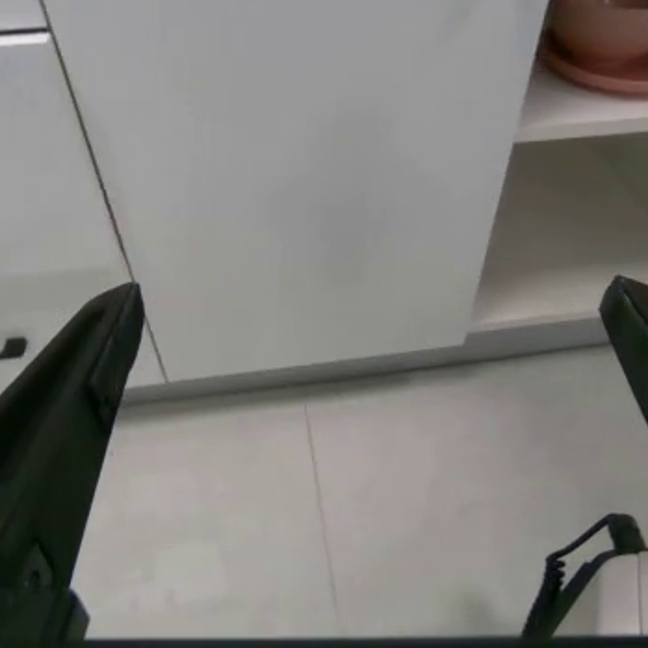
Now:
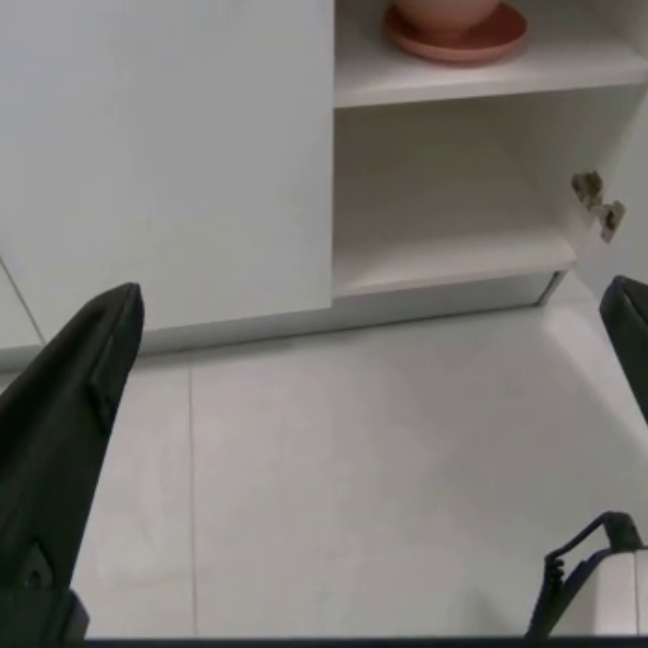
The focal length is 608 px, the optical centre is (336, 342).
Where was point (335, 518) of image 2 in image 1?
[481, 570]
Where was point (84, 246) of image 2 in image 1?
[231, 285]
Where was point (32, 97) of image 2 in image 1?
[210, 135]
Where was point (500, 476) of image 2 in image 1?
[646, 523]
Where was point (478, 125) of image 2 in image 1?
[585, 146]
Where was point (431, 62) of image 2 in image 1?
[602, 93]
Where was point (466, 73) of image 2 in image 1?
[643, 106]
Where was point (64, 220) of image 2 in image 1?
[216, 259]
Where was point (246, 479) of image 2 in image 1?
[382, 526]
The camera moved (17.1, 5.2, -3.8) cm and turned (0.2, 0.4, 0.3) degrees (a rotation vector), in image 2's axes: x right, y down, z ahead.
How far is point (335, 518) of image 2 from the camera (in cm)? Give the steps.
Match in image 1: (481, 570)
Lens distortion: small
With the camera's turn undone = (481, 570) rotated by (-0.2, -0.4, -0.3) degrees = (478, 571)
Shift in x = 478 − 335 = 143 px
Pixels from centre = 478 − 336 = 142 px
Depth = (focal length × move right − pixels from centre × move ahead) ÷ shift = (608 × 17.1 − 142 × (-3.8)) ÷ 143 = (10396.8 − (-539.6)) ÷ 143 = 10936.4 ÷ 143 = 76.5 cm
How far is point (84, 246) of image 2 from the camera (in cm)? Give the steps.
Match in image 1: (231, 285)
Lens distortion: small
With the camera's turn undone = (231, 285) rotated by (-0.2, -0.4, -0.3) degrees = (226, 288)
Shift in x = 226 − 84 = 142 px
Pixels from centre = 226 − 336 = -110 px
Depth = (focal length × move right − pixels from centre × move ahead) ÷ shift = (608 × 17.1 − (-110) × (-3.8)) ÷ 142 = (10396.8 − 418) ÷ 142 = 9978.8 ÷ 142 = 70.3 cm
